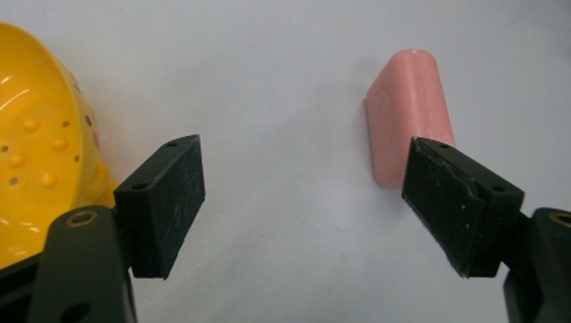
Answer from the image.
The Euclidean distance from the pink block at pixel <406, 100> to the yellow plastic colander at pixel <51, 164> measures 201 millimetres.
